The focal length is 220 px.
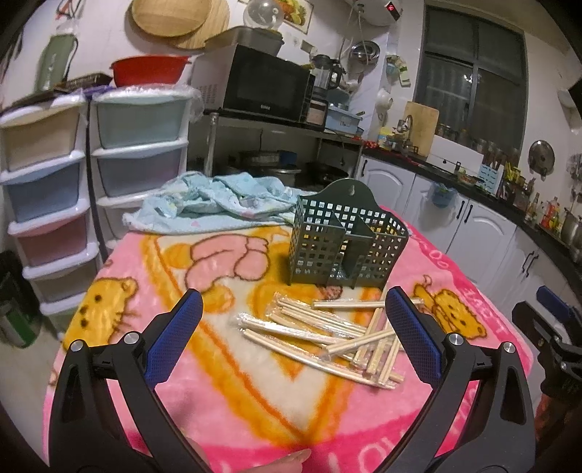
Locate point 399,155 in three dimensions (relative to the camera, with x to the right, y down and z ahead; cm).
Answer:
(75.4, -52.7, 135.9)

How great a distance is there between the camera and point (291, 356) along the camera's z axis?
22.3cm

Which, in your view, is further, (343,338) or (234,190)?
(234,190)

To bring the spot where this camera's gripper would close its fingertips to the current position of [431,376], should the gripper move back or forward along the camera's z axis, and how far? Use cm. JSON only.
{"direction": "back", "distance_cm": 7.5}

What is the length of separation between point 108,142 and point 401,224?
29.97 inches

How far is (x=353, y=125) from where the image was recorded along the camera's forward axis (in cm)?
136.6

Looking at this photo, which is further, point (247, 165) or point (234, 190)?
point (247, 165)

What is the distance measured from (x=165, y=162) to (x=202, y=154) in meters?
0.42

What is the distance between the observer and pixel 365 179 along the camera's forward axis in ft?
5.06

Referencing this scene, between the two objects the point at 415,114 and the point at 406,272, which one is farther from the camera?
the point at 415,114

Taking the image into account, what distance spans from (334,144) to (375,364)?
1.64 meters

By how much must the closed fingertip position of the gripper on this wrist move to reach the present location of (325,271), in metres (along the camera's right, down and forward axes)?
(0.053, 0.027, 0.208)

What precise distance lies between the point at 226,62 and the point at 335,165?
1216 millimetres

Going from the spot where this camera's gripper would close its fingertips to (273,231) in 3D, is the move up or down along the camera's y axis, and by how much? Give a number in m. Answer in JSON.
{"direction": "up", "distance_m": 0.036}

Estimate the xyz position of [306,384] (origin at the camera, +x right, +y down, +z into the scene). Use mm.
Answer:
(16, 160, 196)

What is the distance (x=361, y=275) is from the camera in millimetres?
350

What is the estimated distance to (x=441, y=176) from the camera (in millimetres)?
1181

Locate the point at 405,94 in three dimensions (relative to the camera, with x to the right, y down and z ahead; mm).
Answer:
(1050, -1258, 1578)

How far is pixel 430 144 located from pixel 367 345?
1.95 meters

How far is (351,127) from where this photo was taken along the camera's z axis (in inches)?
53.65

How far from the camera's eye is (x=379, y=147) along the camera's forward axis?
4.662ft

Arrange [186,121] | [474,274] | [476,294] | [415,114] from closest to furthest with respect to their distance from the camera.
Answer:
1. [476,294]
2. [186,121]
3. [474,274]
4. [415,114]

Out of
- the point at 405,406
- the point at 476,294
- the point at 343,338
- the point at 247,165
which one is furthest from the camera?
the point at 247,165

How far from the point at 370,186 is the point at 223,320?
59.11 inches

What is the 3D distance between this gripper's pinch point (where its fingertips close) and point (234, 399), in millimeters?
141

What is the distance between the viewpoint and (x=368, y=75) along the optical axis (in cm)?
148.7

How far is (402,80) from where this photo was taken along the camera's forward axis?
5.042 ft
